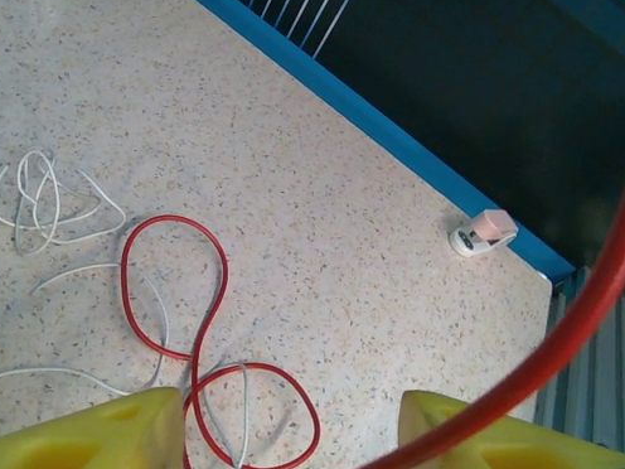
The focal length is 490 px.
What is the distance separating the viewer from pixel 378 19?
19.28 inches

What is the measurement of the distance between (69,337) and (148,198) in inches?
4.19

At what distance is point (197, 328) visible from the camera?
10.95 inches

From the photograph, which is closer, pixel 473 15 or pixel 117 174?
pixel 117 174

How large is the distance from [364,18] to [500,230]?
248mm

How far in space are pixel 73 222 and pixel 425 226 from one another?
288 millimetres

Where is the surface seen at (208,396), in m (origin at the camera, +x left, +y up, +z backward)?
(0.056, -0.086, -0.258)

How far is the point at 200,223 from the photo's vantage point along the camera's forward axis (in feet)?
1.061

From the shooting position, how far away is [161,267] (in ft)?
0.952

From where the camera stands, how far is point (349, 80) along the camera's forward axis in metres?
0.537

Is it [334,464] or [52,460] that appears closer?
[52,460]

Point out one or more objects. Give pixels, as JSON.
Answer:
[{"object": "taut red strand", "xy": [624, 250]}, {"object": "thin whitish cable", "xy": [56, 197]}]

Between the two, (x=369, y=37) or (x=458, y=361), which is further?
(x=369, y=37)

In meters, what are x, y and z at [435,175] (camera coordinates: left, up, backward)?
(-0.129, 0.062, -0.525)

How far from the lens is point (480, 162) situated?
1.716ft

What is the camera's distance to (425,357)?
0.348m

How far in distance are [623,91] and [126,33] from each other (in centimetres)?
42.8

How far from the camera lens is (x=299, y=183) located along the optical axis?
15.52 inches
